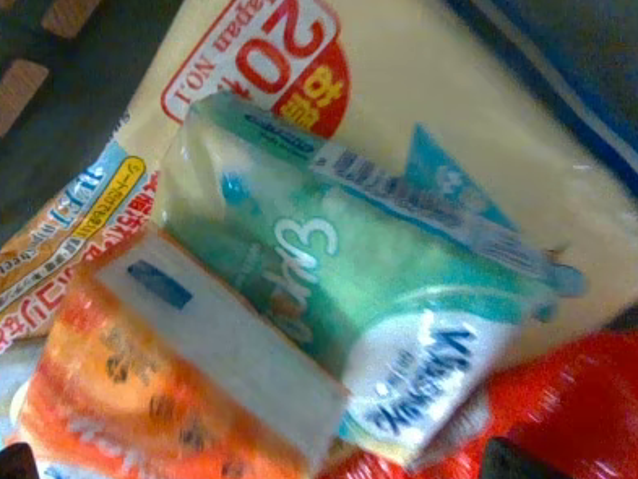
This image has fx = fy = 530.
Compared with the jaws, the green-and-white soft pack at column 393, row 283 is further to the right in the image.
Left/right direction to push the green-and-white soft pack at column 393, row 283 to the white strip at column 226, row 351: left.
